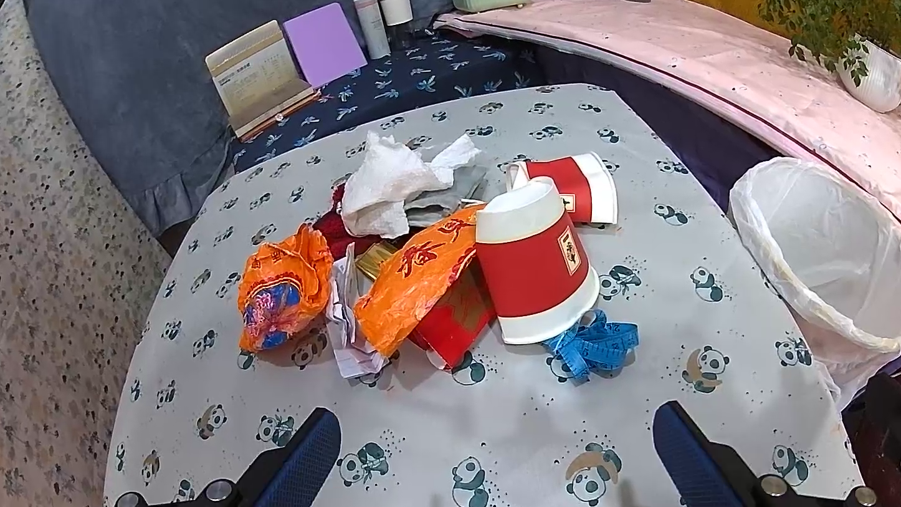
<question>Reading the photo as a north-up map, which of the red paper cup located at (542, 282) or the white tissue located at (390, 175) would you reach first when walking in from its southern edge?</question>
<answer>the red paper cup</answer>
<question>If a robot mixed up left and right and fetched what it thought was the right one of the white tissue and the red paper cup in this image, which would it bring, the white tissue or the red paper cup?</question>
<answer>the white tissue</answer>
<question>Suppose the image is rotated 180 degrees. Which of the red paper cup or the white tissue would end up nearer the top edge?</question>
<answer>the red paper cup</answer>
